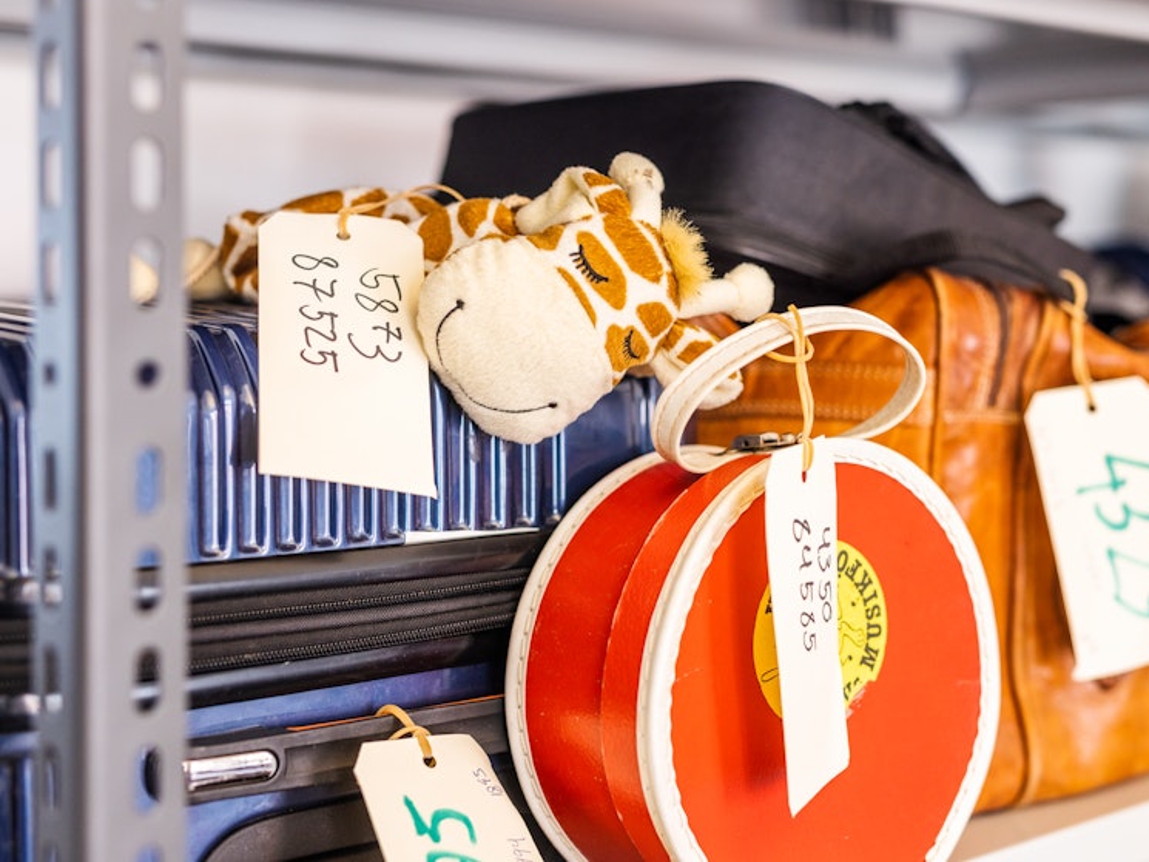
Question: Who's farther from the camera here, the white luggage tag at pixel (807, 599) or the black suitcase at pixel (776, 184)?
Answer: The black suitcase.

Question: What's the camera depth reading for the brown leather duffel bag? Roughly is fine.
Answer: 1.06 m.

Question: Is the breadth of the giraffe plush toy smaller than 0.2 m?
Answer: Yes.

